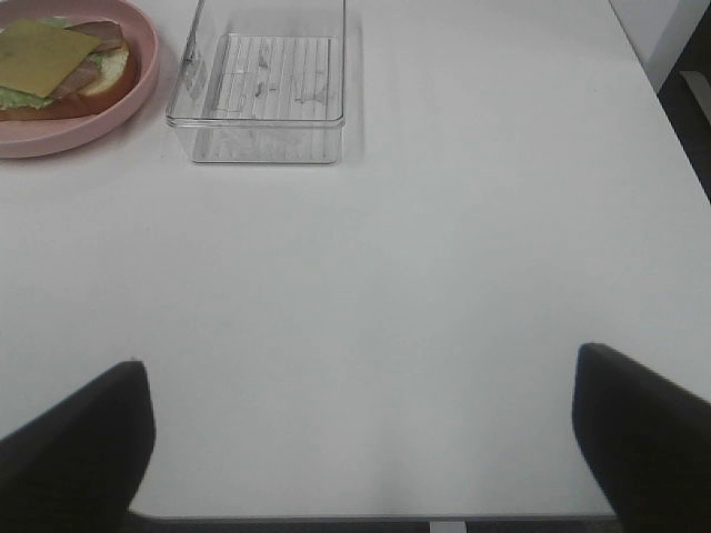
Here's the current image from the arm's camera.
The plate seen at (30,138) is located 40.6 centimeters from the end effector's fingertips.
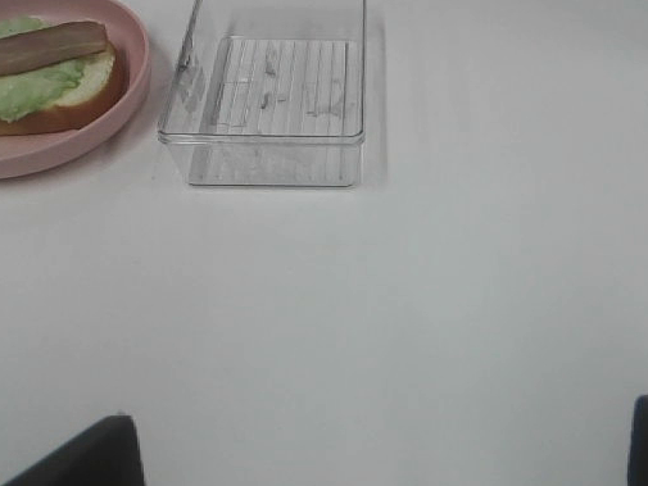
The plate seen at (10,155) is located 40.3 centimeters from the end effector's fingertips.
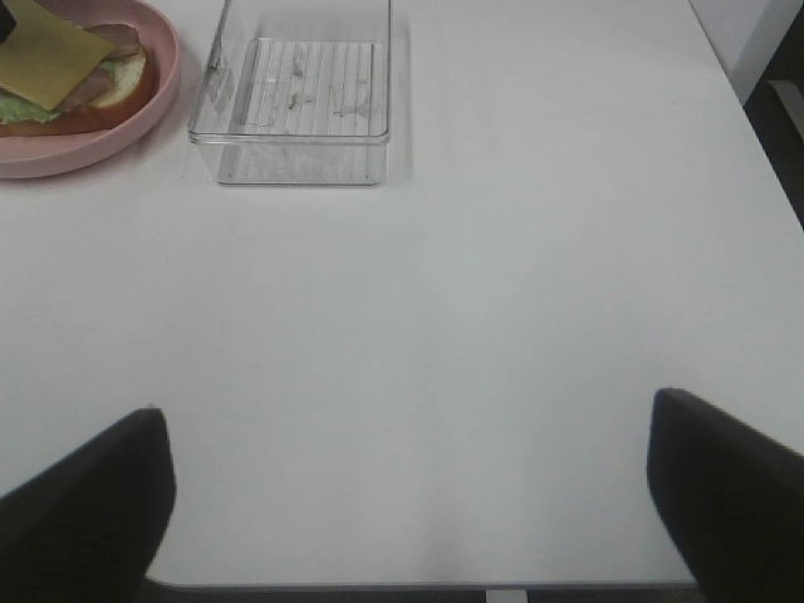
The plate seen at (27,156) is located 44.3 centimeters from the end effector's fingertips.
